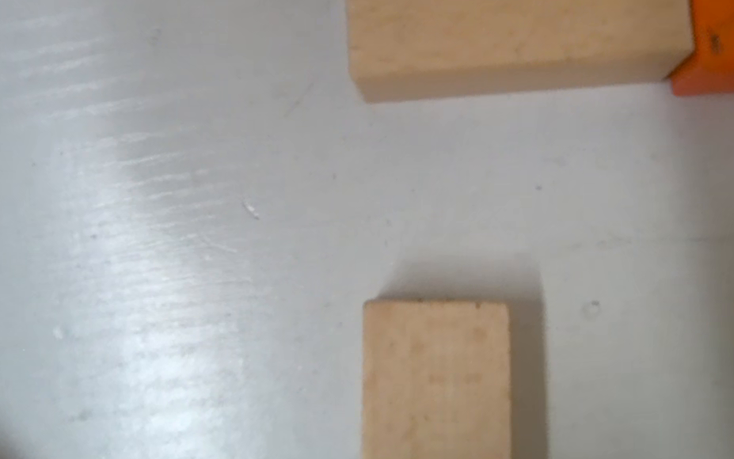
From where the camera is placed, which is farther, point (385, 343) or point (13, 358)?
point (13, 358)

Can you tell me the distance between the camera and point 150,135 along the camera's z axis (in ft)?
0.35

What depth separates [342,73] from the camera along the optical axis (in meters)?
0.10

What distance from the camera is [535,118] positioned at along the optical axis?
3.97 inches

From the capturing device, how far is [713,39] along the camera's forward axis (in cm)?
8.6

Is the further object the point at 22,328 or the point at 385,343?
the point at 22,328

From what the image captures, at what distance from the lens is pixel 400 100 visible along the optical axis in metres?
0.10

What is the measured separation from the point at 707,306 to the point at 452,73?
0.06 meters

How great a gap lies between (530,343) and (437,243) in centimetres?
2.5

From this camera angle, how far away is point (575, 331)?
0.10m

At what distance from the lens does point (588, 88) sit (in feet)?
0.33

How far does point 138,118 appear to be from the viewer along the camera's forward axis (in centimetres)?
10.8

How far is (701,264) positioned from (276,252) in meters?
0.08

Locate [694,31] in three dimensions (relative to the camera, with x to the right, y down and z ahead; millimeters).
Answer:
(57, -32, 88)

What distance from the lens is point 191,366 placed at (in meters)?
0.10

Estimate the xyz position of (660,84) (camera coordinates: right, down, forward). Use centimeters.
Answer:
(5.7, -2.6, 9.9)

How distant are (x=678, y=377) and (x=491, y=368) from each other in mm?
40

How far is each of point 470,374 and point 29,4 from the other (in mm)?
109

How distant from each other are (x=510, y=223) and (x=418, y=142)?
2.3cm

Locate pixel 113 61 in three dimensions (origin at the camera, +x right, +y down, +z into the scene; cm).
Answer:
(-4.9, -3.1, 11.0)

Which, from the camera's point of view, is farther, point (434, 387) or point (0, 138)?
point (0, 138)
